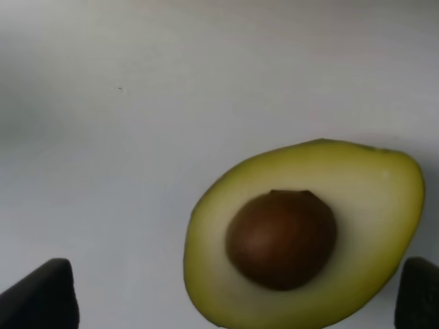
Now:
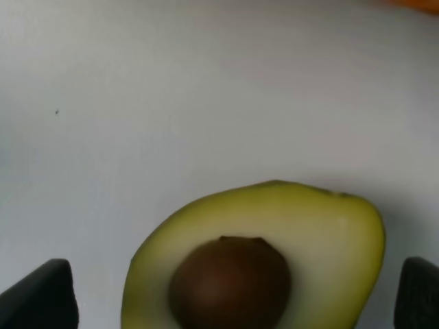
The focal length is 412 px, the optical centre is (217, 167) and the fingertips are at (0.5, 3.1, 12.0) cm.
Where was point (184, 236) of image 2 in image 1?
[237, 191]
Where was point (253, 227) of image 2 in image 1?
[300, 181]
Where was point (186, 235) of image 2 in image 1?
[239, 190]
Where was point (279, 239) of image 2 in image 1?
[325, 192]
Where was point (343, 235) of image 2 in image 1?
[385, 187]
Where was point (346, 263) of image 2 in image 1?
[388, 212]
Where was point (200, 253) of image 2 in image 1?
[253, 204]
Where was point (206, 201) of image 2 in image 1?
[257, 159]
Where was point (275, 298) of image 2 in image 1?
[322, 243]
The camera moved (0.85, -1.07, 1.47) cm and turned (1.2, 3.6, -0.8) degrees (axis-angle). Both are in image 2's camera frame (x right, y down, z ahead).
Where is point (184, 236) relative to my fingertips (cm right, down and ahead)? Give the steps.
In image 1: (237, 191)
Lens distortion: small
Corrected for the turn = (237, 191) rotated by (-1.2, -3.6, 0.8) degrees = (211, 200)
Disparity in y = 200 - 236 = -36 px
Pixels from centre = 200 - 167 = 33 px
Depth = (focal length * move down - pixels from centre * move ahead) / disparity = (412 * (-1.07) - 33 * 1.47) / (-36) = (-440.84 - 48.51) / (-36) = -489.35 / (-36) = 13.6 cm
Right of the camera = (x - centre x) * depth / focal length = (184 - 217) * 13.6 / 412 = -1.1 cm
Down from the camera = (y - centre y) * depth / focal length = (236 - 167) * 13.6 / 412 = 2.3 cm
Offset = (right, down, depth) - fingertips = (-1.1, 2.3, 13.6) - (0.5, 3.1, 12.0) = (-1.6, -0.8, 1.6) cm
Between the fingers? no
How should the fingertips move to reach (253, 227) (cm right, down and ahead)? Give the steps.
In image 1: (300, 181)
Lens distortion: small
Corrected for the turn = (300, 181) rotated by (-1.2, -3.6, 0.8) degrees = (273, 190)
Disparity in y = 190 - 227 = -37 px
Pixels from centre = 190 - 167 = 23 px
Depth = (focal length * move down - pixels from centre * move ahead) / disparity = (412 * (-1.07) - 23 * 1.47) / (-37) = (-440.84 - 33.81) / (-37) = -474.65 / (-37) = 12.8 cm
Right of the camera = (x - centre x) * depth / focal length = (253 - 217) * 12.8 / 412 = 1.1 cm
Down from the camera = (y - centre y) * depth / focal length = (227 - 167) * 12.8 / 412 = 1.9 cm
Offset = (right, down, depth) - fingertips = (1.1, 1.9, 12.8) - (0.5, 3.1, 12.0) = (0.6, -1.2, 0.8) cm
Between the fingers? maybe
